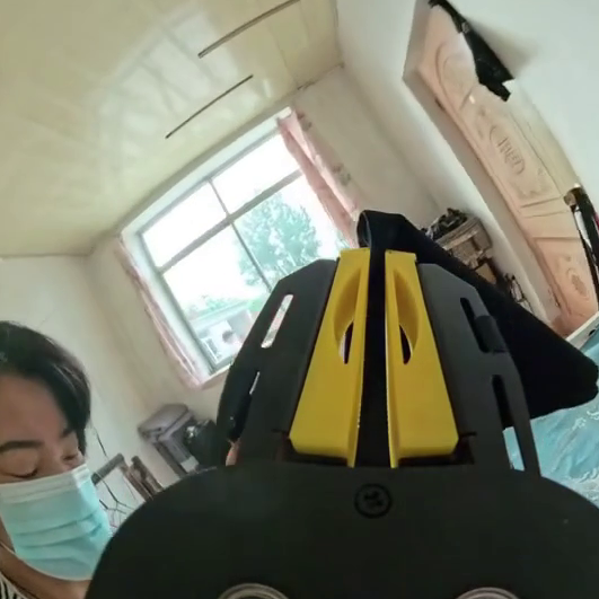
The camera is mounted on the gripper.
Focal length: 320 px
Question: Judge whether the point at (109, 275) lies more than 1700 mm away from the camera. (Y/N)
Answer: Y

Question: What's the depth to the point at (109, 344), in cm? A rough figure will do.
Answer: Roughly 378 cm from the viewpoint.

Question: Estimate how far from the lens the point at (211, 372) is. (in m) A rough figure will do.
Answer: About 3.93 m from the camera.

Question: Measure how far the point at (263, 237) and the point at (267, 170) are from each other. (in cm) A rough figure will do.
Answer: Somewhere around 75 cm.

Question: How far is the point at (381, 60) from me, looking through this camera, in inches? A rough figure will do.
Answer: Maybe 76 in.

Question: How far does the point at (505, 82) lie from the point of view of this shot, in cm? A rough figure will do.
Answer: 92 cm from the camera.

